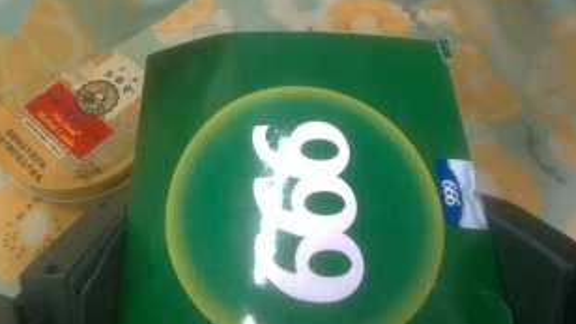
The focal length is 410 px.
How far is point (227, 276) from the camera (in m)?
0.067
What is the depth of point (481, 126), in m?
0.202
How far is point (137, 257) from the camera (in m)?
0.073
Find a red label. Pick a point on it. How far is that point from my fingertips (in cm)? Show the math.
Where the fingertips would meet: at (294, 216), depth ≈ 11.4 cm
Red label: at (79, 128), depth ≈ 18.2 cm
Ahead = object depth − fingertip depth = 18.2 − 11.4 = 6.8 cm
Right of the fingertips ≈ -9.1 cm
Down from the fingertips ≈ -3.5 cm
Total distance = √(ahead² + right² + down²) = √(6.8² + (-9.1)² + (-3.5)²) = 11.9 cm
